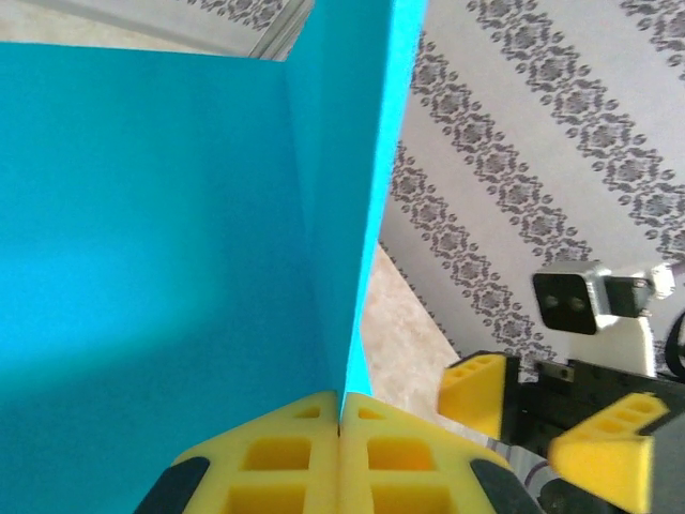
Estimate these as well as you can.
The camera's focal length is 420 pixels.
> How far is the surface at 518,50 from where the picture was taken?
Approx. 60.5 cm
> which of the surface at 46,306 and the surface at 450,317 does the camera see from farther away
The surface at 450,317
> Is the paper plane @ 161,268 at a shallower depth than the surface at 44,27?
Yes
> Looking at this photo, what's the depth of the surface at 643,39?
Approx. 53.4 cm
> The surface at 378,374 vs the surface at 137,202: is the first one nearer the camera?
No
